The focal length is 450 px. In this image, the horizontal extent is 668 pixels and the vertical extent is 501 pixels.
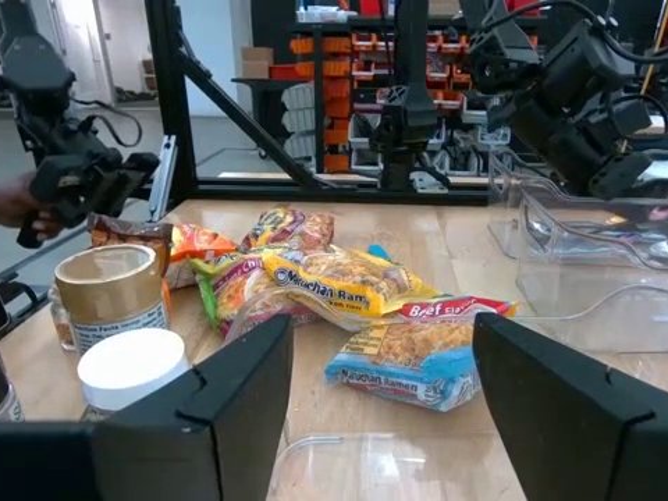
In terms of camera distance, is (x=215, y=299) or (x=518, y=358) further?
(x=215, y=299)

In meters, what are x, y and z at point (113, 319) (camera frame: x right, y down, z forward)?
(-0.135, 0.042, 0.275)

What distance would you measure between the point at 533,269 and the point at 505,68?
22.8 cm

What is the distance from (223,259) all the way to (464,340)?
9.04 inches

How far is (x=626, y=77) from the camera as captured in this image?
43.5 cm

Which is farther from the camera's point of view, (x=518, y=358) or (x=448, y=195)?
(x=448, y=195)

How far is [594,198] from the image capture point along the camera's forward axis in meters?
0.47

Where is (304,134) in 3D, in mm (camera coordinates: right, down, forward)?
(-186, -723, 2818)

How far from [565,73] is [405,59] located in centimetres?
26.0

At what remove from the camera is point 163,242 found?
33.1cm

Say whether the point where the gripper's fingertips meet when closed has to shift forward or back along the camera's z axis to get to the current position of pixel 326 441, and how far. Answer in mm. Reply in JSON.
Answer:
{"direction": "forward", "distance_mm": 196}

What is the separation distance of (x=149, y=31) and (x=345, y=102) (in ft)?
6.91

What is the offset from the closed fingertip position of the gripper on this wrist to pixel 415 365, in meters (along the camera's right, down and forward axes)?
(0.046, 0.061, 0.206)

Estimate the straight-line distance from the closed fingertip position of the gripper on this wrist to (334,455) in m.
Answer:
0.22

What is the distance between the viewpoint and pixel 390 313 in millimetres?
354

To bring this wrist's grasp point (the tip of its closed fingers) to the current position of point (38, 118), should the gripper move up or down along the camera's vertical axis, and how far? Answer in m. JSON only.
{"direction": "up", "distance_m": 0.148}

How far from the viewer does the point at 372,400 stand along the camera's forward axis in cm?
34.0

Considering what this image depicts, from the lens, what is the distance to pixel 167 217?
69.6cm

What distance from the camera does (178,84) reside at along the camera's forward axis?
0.71 meters

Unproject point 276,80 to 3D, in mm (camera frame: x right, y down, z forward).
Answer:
(-362, -1068, 2834)

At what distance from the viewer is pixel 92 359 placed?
0.731 feet

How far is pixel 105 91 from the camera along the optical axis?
4.69 metres

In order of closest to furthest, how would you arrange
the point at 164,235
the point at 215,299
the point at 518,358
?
1. the point at 518,358
2. the point at 164,235
3. the point at 215,299

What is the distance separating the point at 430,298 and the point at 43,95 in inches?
16.06

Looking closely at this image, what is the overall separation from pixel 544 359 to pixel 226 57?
4.29 m

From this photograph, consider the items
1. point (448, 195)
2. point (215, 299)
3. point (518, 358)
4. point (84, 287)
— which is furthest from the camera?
point (448, 195)
